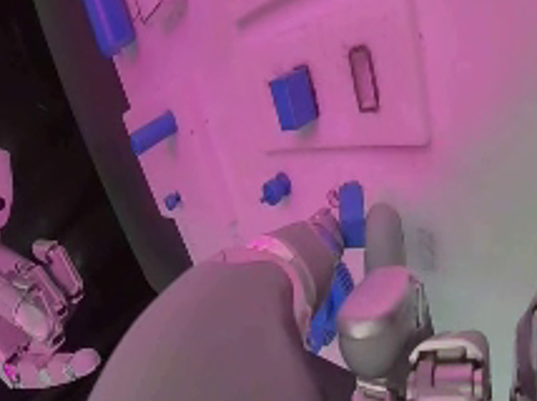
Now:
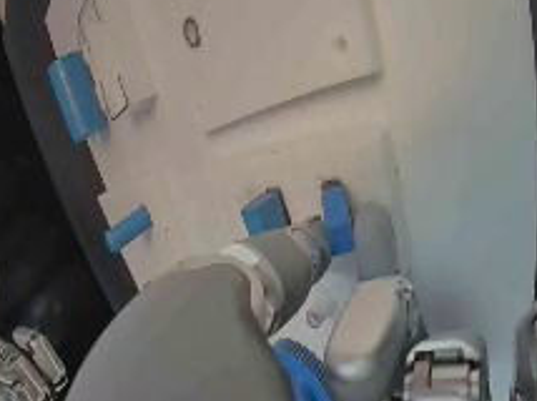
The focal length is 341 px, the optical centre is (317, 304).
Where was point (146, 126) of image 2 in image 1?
[176, 30]
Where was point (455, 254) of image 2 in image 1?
[479, 118]
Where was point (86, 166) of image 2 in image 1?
[111, 85]
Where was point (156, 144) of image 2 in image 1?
[185, 44]
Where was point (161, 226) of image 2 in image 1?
[186, 129]
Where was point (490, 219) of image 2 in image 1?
[512, 79]
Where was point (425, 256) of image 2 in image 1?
[449, 123]
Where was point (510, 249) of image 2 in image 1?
[533, 110]
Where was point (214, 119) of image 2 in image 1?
[246, 2]
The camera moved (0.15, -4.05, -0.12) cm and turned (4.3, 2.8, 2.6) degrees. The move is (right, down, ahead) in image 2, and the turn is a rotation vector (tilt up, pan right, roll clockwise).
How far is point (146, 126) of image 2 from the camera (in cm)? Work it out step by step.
Match in image 1: (176, 30)
Lens distortion: too large to triangulate
Depth ~ 21.5 cm
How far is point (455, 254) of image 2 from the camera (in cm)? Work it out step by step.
Match in image 1: (479, 118)
Lens distortion: too large to triangulate
Depth ~ 13.8 cm
